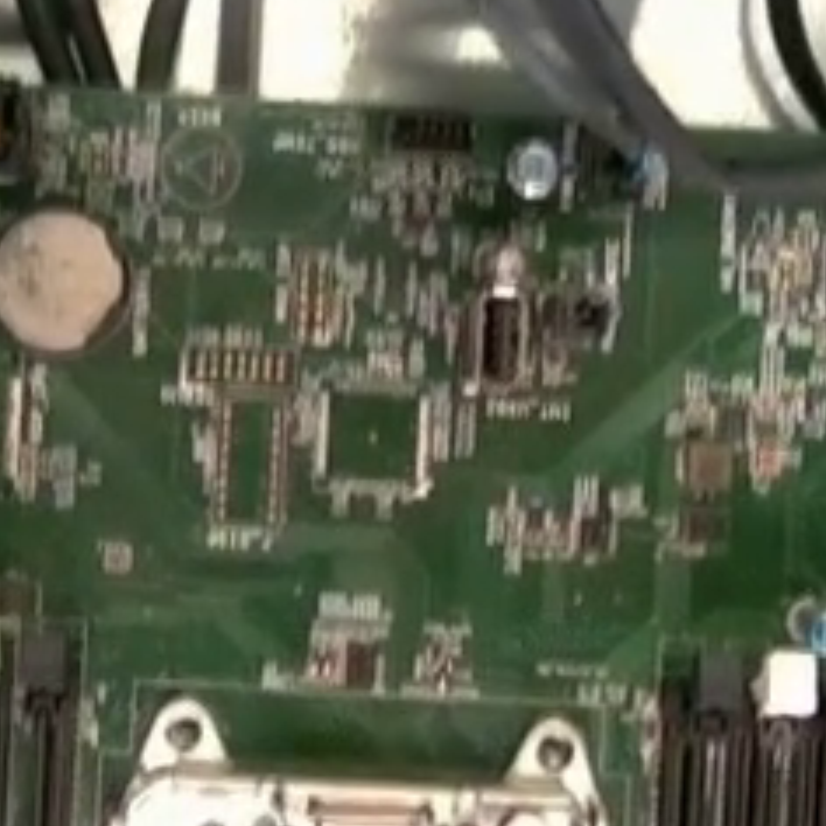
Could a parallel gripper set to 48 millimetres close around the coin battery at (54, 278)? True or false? True
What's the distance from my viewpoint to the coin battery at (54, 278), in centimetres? 20.4
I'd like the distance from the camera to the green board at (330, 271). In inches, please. 8.3
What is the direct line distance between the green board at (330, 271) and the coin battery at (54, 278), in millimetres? 41
